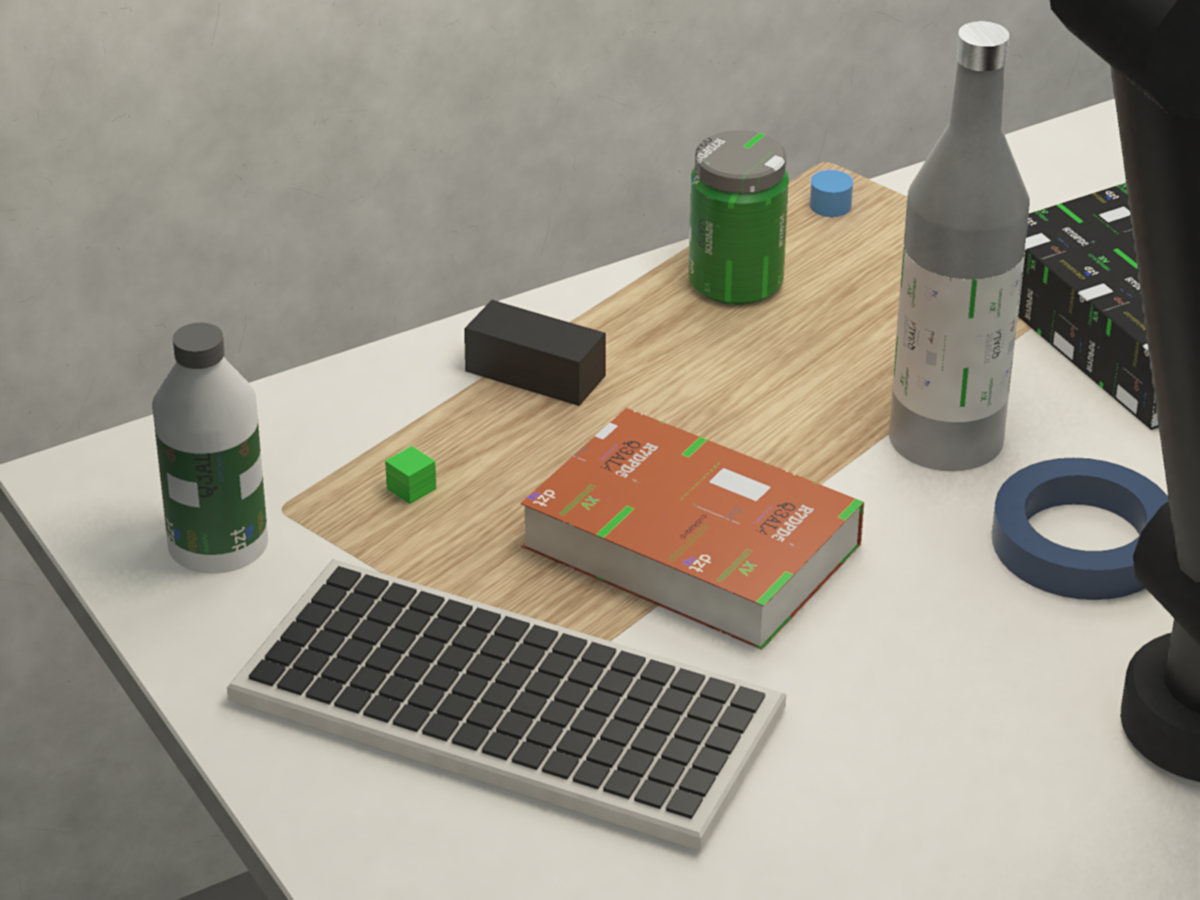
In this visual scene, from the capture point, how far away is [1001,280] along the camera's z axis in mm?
1802

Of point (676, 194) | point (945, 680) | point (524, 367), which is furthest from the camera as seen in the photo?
point (676, 194)

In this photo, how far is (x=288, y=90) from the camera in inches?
88.40

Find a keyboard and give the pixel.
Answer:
(512, 702)

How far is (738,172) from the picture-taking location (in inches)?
77.69

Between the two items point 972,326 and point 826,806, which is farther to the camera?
point 972,326

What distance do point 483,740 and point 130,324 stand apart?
0.744 m

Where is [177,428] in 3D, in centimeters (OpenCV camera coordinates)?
(-25.3, -1.3, 173.8)

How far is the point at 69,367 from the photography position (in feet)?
7.471

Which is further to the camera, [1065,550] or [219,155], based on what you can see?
[219,155]

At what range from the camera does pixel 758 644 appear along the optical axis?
1747mm

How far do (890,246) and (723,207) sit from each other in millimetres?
170

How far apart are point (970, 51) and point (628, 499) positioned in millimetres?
345

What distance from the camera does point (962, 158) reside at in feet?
5.789

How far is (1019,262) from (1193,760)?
0.345 m

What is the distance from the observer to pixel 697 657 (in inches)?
68.52

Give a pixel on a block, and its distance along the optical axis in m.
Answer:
(535, 352), 1.932 m

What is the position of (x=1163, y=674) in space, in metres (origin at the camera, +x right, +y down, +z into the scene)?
(0.326, 0.130, 1.677)

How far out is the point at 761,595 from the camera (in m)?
1.731
